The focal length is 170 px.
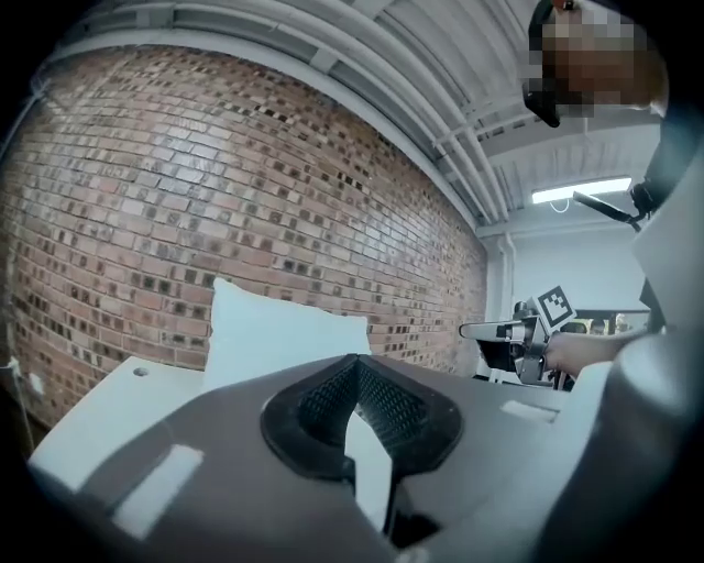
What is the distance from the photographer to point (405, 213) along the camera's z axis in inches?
44.14

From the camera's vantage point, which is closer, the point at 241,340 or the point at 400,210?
the point at 241,340

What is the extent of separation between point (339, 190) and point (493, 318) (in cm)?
324.3

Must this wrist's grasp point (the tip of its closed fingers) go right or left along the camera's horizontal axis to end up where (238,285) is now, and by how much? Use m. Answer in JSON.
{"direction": "left", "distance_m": 0.439}

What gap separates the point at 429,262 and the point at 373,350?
32.76 inches

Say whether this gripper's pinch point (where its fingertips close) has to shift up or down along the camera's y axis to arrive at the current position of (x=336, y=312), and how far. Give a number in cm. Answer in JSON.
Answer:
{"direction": "down", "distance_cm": 12.0}

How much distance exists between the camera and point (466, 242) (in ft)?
6.242

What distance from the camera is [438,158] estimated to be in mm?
1602

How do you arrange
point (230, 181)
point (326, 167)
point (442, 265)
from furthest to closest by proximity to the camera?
point (442, 265), point (326, 167), point (230, 181)

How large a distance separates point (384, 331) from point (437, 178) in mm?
1602

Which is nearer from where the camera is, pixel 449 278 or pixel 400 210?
pixel 400 210

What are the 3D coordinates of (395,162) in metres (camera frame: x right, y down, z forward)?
(0.313, -0.869, 1.091)

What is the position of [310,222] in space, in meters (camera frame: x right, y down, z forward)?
(-0.195, -0.246, 0.718)

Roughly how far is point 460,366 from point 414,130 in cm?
281.3

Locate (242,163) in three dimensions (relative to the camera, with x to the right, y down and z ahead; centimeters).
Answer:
(-46.3, -47.3, 53.3)

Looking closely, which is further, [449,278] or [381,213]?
[449,278]

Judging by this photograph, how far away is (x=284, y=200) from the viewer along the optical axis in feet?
2.121

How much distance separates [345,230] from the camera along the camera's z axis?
82.7 cm

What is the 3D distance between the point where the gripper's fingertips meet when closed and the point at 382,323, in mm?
896

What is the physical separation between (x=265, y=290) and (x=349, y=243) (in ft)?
1.498

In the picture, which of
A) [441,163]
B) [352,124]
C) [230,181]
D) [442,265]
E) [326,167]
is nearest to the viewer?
[230,181]

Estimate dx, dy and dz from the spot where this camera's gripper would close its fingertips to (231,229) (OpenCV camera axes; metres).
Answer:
(-0.468, -0.233, 0.420)

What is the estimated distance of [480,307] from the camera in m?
2.272

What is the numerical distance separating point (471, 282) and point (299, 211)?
2.248 metres

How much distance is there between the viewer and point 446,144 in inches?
48.13

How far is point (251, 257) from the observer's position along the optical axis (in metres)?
0.575

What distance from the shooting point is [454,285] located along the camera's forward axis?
1601mm
